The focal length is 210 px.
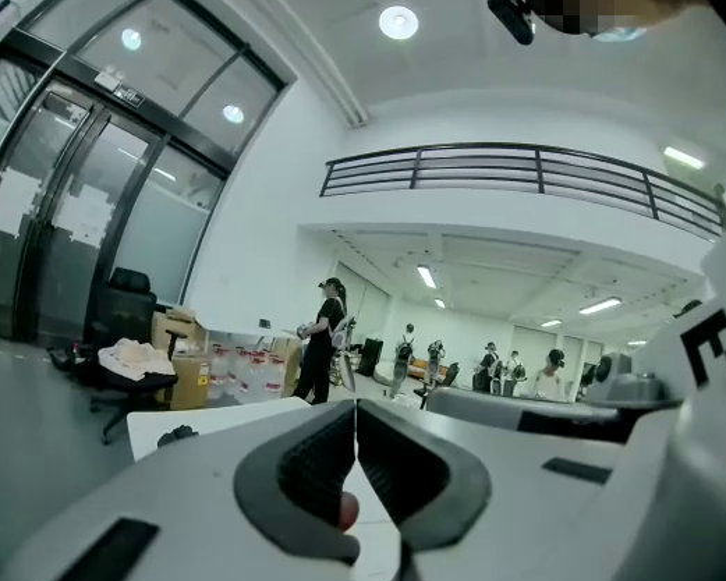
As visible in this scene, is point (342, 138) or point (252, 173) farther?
point (342, 138)

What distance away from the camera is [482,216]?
77.41 inches

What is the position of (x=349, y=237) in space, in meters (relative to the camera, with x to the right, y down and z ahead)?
(-0.265, -1.023, 3.978)

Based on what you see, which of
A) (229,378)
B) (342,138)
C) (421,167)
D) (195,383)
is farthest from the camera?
(342,138)

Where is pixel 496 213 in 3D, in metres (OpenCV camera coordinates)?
(1.372, -0.796, 1.905)

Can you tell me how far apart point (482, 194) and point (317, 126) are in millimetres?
2962

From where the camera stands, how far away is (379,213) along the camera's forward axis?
100.08 inches

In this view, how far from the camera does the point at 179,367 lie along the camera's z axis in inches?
51.87

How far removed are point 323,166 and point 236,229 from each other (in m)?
1.999

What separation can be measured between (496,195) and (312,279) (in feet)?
9.854

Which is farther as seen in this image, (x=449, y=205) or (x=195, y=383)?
(x=449, y=205)

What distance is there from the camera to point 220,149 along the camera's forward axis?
2.083m

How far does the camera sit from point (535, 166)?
6.014 feet

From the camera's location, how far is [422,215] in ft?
7.465

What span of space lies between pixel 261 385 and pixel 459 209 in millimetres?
2841

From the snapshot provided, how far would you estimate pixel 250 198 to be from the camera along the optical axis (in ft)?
7.998

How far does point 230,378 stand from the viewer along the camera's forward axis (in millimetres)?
1933

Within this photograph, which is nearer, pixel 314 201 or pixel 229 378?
pixel 229 378

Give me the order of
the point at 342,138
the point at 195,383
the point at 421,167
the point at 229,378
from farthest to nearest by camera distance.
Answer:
the point at 342,138 > the point at 421,167 > the point at 229,378 > the point at 195,383

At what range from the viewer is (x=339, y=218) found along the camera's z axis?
9.320 ft

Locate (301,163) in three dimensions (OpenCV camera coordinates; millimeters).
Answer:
(-965, -2041, 3017)

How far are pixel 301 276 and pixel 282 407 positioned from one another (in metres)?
2.858

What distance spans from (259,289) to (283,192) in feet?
4.795
